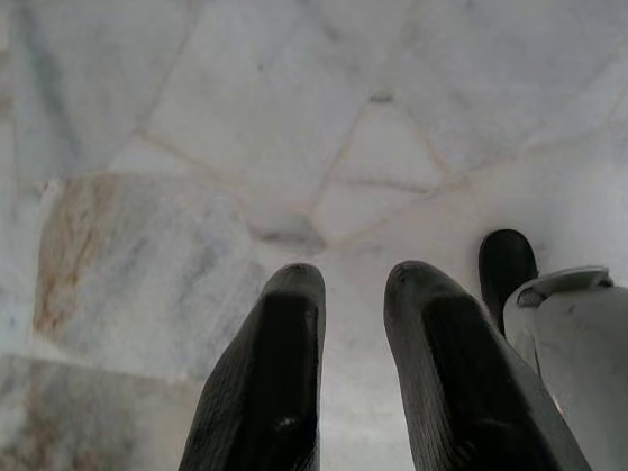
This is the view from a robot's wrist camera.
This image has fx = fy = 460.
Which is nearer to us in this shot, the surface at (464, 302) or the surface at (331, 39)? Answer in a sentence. The surface at (464, 302) is in front.
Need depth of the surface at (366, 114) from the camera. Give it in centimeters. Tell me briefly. Maybe 69.0 centimetres.
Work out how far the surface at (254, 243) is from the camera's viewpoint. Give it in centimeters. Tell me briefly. Estimated at 72.1 centimetres.
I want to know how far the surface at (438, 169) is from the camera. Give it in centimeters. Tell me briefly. 66.2 centimetres.
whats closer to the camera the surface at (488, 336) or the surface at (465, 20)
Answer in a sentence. The surface at (488, 336) is closer to the camera.
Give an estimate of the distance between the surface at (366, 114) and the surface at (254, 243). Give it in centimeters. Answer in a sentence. I get 26.0 centimetres.
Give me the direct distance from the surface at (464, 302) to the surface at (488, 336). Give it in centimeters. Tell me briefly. Best guess: 0.8 centimetres.
